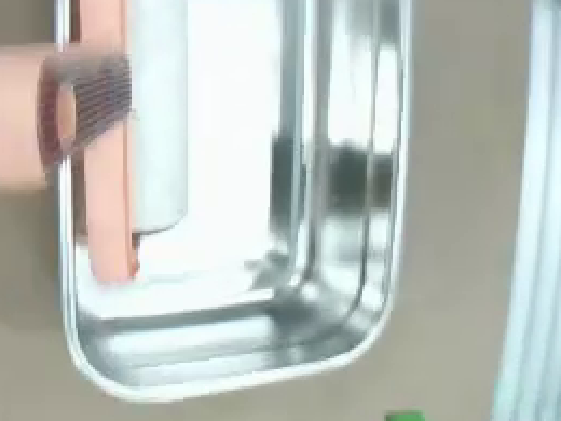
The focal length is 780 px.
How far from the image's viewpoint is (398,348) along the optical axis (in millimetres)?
381

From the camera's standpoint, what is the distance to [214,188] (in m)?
0.318

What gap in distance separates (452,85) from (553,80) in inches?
10.95

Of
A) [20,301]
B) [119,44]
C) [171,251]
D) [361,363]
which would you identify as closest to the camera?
[119,44]

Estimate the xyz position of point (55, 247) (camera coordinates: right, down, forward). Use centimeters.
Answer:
(-8.6, 1.4, 29.2)

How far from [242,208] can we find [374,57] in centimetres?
8.3

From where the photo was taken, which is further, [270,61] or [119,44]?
[270,61]

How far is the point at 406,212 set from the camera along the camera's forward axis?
0.367m

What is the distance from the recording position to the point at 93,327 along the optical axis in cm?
28.8

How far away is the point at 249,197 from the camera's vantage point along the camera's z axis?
326 millimetres

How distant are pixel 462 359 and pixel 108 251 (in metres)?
0.229

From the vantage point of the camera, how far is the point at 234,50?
12.21 inches

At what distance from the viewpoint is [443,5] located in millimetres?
354

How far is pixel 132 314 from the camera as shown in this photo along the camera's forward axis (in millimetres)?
306

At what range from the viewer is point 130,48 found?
0.784 ft

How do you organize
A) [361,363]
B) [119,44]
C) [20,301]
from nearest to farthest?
1. [119,44]
2. [20,301]
3. [361,363]

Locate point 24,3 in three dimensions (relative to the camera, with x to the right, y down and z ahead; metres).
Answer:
(-0.092, -0.077, 0.269)

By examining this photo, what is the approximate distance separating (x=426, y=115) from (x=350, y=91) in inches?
2.47

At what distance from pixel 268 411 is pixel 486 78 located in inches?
7.46

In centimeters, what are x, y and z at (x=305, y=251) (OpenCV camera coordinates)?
(1.1, 1.7, 33.6)

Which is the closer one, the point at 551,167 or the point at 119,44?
the point at 119,44

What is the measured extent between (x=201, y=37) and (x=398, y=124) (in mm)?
84

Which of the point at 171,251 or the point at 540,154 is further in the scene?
the point at 540,154
